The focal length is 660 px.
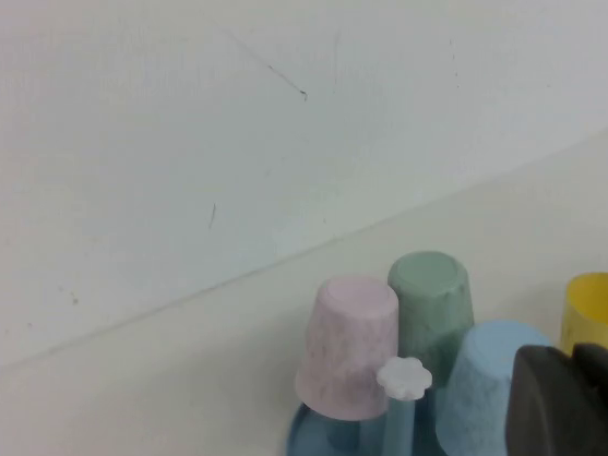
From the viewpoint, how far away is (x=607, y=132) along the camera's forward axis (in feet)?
3.44

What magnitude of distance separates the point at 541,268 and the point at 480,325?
32.1cm

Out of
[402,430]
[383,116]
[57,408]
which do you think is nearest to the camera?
[402,430]

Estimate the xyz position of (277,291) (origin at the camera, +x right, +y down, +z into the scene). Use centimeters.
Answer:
(-2.8, 6.9, 71.4)

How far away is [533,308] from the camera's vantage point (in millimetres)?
688

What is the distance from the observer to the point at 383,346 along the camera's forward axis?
47.2 cm

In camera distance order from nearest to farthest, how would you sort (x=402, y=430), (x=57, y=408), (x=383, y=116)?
(x=402, y=430) < (x=57, y=408) < (x=383, y=116)

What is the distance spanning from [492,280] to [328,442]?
289 millimetres

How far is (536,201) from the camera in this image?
2.862 ft

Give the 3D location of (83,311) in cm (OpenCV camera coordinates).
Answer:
(-20.9, 7.9, 62.8)

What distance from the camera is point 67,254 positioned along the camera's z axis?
1.941 ft

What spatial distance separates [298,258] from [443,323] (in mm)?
295

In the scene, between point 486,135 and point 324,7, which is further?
point 486,135

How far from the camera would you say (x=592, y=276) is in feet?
1.95

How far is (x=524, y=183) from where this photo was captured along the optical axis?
913mm

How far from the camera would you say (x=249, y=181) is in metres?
0.68

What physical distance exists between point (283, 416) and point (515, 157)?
546mm

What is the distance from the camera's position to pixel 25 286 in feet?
1.91

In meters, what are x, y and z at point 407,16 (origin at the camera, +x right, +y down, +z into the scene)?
(0.109, -0.222, 0.694)

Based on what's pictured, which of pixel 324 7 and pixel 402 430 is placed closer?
pixel 402 430

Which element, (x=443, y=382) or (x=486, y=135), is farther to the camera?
(x=486, y=135)

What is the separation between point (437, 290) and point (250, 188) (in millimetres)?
260

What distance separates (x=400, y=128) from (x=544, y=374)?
0.69m
